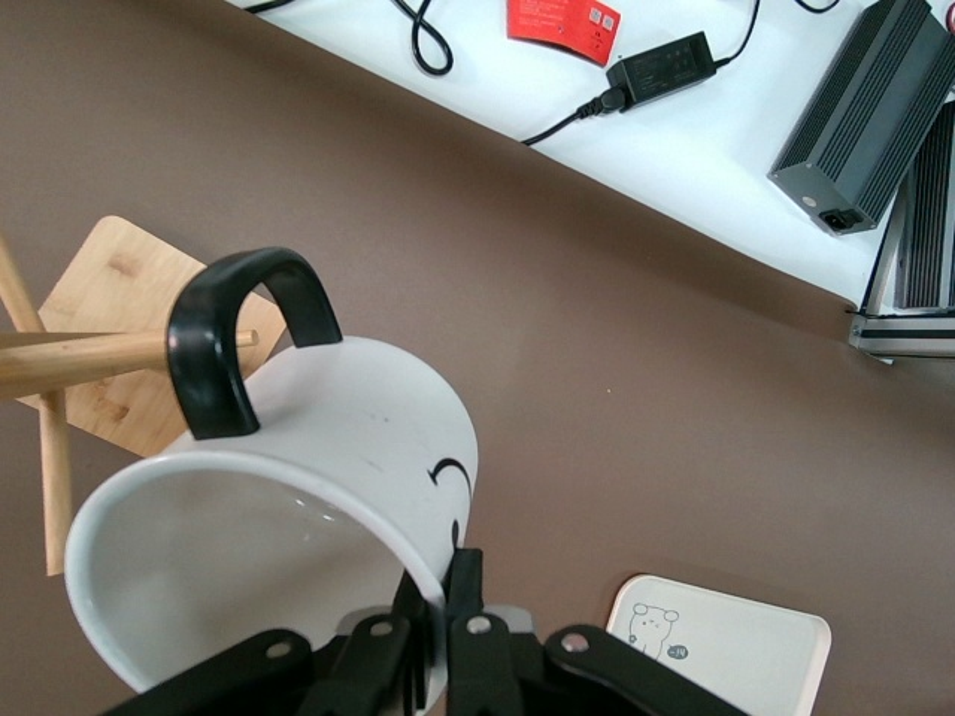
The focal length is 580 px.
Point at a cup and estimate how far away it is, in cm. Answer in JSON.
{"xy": [287, 513], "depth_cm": 20.6}
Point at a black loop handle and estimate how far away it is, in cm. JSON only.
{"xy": [200, 334], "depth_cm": 11.3}
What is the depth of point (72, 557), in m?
0.135
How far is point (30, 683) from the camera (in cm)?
45.8
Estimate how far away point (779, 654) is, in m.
0.678
